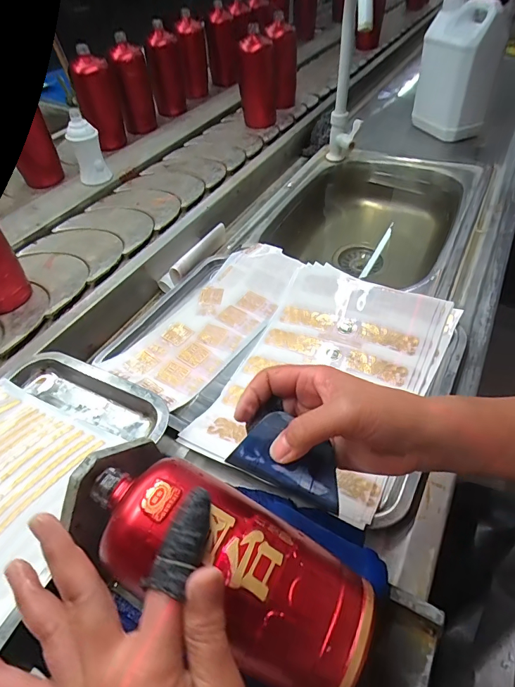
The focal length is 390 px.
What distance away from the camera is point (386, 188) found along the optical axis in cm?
87.2

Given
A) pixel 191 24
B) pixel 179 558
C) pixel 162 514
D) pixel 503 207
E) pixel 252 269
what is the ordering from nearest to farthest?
pixel 179 558
pixel 162 514
pixel 252 269
pixel 503 207
pixel 191 24

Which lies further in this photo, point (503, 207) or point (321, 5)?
point (321, 5)

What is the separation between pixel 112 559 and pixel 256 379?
147 millimetres

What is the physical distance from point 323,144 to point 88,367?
74.9cm

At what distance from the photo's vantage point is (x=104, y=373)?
409mm

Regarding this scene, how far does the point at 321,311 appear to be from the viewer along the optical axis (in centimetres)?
53.3

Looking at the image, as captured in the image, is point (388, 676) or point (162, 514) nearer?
point (162, 514)

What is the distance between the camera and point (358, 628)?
231 millimetres

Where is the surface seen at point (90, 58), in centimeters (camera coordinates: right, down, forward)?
(-35.4, -60.5, 83.7)

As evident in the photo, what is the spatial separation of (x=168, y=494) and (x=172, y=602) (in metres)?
0.059

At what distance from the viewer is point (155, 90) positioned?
1021mm

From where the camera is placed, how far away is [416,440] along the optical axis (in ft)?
0.821

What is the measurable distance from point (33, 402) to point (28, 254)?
0.345m

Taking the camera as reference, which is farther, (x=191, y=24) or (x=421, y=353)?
(x=191, y=24)

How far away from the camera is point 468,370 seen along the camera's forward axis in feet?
1.430

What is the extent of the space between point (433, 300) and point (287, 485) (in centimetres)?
34.0

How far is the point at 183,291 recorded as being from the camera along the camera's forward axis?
586 millimetres

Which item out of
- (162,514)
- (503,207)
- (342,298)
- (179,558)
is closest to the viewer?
(179,558)

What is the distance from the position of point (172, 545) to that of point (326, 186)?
0.845m

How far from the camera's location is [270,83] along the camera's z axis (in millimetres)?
924

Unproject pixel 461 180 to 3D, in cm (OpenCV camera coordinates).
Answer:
(40.5, -32.4, 78.5)

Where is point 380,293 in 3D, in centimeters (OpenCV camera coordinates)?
(15.9, -6.5, 51.1)
